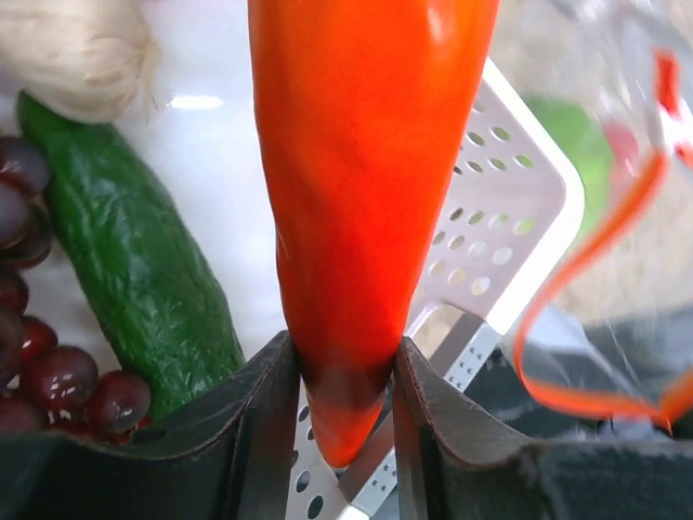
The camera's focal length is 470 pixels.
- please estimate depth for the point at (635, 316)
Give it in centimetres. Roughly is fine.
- approximately 56 centimeters
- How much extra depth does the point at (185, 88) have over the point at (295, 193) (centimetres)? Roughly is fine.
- approximately 14 centimeters
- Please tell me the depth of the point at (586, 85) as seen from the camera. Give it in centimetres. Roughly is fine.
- approximately 38 centimeters
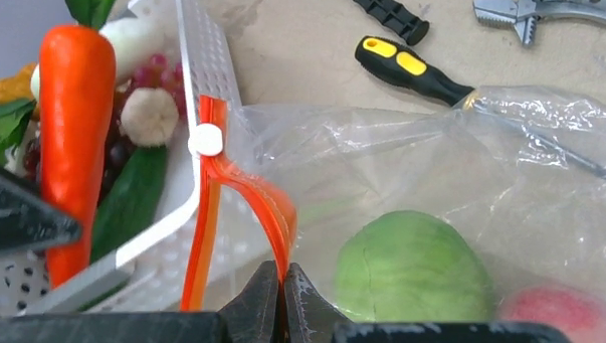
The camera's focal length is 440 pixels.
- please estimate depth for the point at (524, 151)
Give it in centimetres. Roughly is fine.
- approximately 30 centimeters
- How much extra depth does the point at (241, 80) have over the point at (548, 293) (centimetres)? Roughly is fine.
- approximately 17 centimeters
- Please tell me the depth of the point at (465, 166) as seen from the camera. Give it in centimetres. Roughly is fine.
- approximately 31 centimeters
